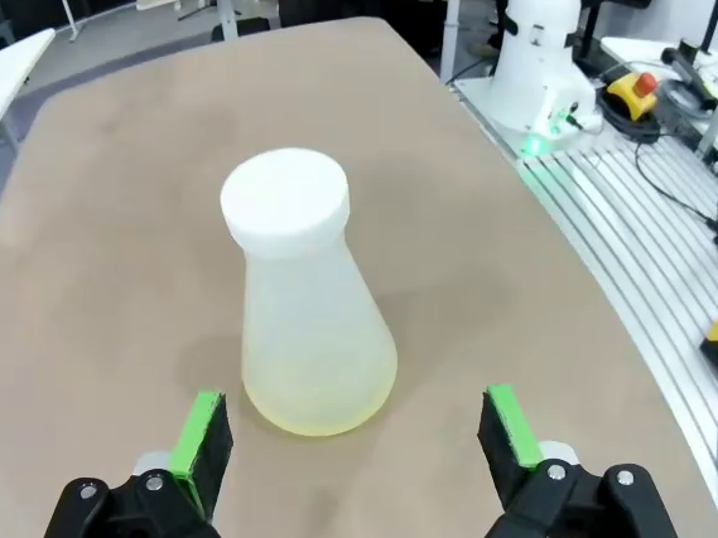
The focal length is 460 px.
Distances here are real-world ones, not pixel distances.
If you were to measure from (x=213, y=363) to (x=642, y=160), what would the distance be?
2.420 feet

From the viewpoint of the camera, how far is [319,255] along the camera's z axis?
0.589 feet

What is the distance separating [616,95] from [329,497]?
0.824 m

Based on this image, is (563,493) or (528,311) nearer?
(563,493)

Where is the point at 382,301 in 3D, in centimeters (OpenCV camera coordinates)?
(1.8, 2.5, 34.7)

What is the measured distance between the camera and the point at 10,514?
0.230 metres

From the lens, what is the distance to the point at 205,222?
1.330ft

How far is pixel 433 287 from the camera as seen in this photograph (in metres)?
0.354

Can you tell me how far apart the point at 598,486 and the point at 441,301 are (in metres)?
0.259

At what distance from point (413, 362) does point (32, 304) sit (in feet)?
1.136

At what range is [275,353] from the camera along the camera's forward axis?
221 millimetres

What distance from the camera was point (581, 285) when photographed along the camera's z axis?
0.351 m

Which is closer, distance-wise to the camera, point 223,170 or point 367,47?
point 223,170

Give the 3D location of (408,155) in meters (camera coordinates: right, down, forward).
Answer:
(0.050, -0.116, 0.458)

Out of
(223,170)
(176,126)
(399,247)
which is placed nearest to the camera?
(399,247)

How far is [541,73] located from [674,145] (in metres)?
0.347

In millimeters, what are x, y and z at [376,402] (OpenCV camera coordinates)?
(11, 85, 282)

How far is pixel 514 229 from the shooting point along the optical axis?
0.391 meters

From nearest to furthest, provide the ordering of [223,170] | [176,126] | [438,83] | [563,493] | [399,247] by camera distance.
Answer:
1. [563,493]
2. [399,247]
3. [223,170]
4. [176,126]
5. [438,83]

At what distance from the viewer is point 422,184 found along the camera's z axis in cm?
42.9

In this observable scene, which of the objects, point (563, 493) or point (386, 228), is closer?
point (563, 493)

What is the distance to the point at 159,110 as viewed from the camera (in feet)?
1.757

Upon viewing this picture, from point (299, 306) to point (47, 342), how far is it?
27.7 centimetres
